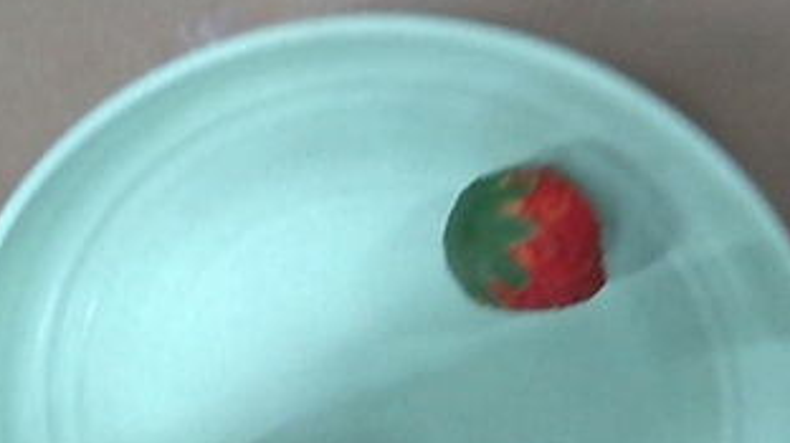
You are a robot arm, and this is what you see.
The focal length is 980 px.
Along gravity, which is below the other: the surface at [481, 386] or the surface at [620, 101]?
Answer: the surface at [481, 386]
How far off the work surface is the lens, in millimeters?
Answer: 219 millimeters
